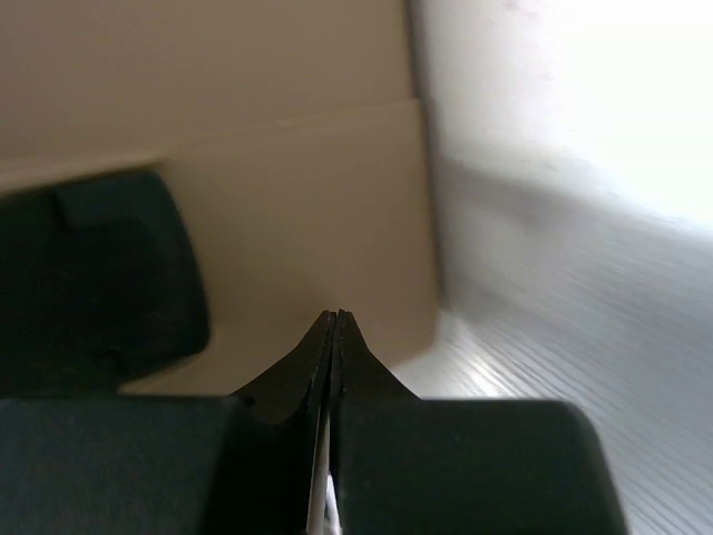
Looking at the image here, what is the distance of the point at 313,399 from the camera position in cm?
7.8

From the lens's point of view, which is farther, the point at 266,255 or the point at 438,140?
the point at 438,140

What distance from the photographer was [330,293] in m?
0.153

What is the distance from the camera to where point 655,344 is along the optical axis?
103mm

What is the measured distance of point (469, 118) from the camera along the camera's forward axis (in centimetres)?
14.0

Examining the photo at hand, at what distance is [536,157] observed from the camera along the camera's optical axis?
0.120 meters

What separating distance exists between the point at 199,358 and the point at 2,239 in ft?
0.192

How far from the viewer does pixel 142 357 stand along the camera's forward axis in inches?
4.68

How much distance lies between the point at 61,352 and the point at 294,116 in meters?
0.091

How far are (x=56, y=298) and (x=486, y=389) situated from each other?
15.0cm

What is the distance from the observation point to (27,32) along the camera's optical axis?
3.97 inches

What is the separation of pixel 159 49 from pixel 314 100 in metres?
0.045

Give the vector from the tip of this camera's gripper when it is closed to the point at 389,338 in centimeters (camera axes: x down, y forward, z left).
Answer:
(0.9, 2.4, -1.9)

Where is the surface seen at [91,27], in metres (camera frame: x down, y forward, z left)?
(-0.061, 0.106, 0.065)

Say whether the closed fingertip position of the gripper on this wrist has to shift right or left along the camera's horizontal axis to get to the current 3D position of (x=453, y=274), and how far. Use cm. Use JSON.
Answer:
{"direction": "right", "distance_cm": 4.5}

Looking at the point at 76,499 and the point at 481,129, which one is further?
the point at 481,129

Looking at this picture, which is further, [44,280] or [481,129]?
[481,129]

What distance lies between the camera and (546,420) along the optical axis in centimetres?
3.3

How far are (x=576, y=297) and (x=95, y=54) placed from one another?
0.141 meters

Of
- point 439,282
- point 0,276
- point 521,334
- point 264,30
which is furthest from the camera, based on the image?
point 439,282

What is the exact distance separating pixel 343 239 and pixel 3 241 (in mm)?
92

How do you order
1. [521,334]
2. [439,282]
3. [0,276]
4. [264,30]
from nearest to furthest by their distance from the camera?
[0,276] < [264,30] < [521,334] < [439,282]

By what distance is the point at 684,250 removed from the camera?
3.56 inches

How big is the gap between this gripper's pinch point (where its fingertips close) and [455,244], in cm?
5.5

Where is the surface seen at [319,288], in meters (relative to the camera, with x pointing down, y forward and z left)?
(0.005, 0.150, 0.013)

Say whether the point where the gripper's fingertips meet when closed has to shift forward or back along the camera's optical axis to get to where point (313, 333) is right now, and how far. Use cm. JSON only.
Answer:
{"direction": "back", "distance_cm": 2.8}

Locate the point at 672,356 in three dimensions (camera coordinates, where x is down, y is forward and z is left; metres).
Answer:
(0.019, 0.100, -0.073)
